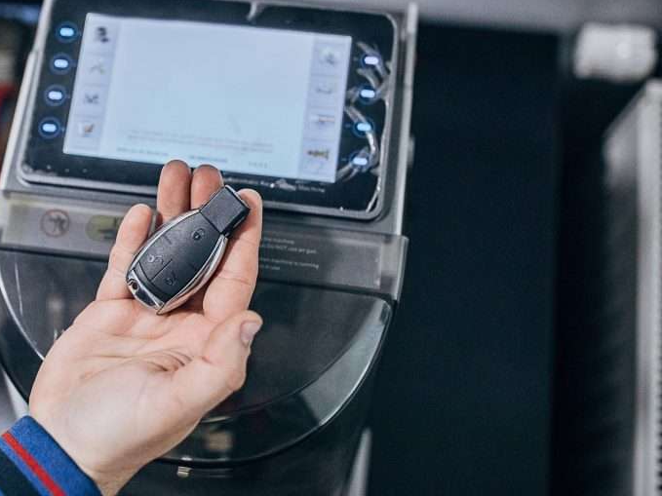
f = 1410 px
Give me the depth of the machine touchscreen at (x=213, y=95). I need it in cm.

87.2 cm from the camera.

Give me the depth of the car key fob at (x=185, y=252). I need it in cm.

77.4 cm from the camera.

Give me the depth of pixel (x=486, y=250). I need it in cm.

99.7 cm from the camera.

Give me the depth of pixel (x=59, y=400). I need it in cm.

76.6 cm from the camera.

